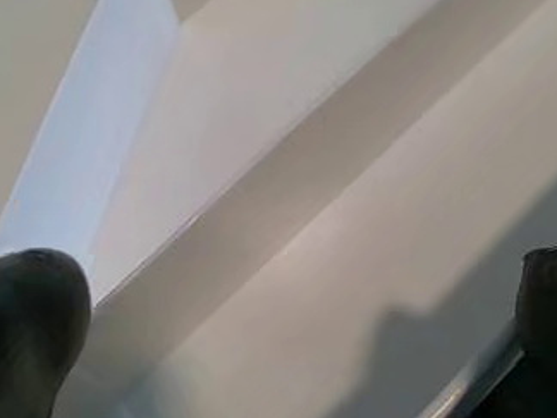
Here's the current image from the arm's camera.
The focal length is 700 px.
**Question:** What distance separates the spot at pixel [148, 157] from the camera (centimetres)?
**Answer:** 16.4 centimetres

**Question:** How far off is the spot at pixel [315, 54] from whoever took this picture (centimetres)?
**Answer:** 17.8 centimetres

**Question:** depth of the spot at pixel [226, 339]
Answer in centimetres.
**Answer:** 13.6 centimetres

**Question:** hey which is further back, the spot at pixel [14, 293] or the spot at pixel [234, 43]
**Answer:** the spot at pixel [234, 43]

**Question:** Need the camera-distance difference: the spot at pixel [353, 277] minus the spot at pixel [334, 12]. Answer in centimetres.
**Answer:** -4.2 centimetres

